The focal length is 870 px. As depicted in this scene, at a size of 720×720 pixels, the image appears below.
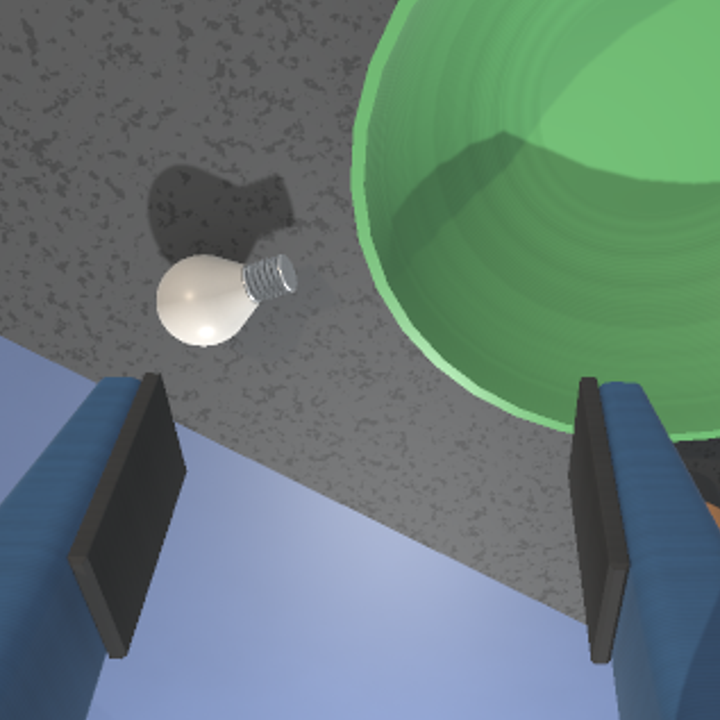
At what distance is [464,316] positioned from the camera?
237mm

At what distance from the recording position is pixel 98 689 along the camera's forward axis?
0.435m

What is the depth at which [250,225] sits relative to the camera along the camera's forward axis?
263mm

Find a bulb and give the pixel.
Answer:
[219, 296]

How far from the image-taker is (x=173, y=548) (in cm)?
36.6

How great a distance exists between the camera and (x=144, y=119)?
0.241 meters

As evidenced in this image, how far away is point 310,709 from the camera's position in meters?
0.444

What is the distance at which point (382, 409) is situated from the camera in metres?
0.311
